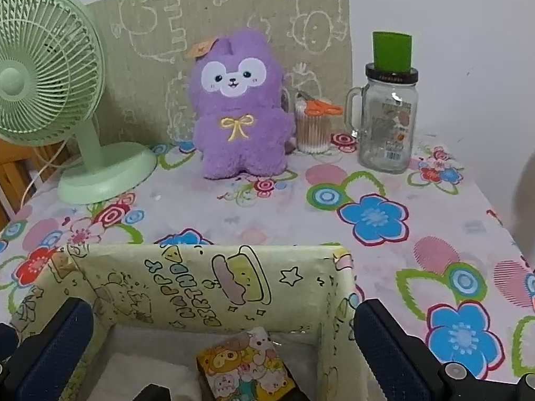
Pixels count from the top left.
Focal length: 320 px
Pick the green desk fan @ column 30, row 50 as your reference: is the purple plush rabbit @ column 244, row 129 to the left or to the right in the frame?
Right.
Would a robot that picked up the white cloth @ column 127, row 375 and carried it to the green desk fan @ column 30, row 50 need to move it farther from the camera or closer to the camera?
Farther.
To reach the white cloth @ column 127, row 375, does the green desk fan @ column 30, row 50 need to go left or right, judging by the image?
Right.
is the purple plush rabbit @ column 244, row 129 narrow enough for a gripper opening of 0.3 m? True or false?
True.
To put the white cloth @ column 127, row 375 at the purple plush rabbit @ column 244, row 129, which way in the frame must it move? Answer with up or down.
Up.
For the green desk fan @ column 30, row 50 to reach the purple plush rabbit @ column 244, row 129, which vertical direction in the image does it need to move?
Down.
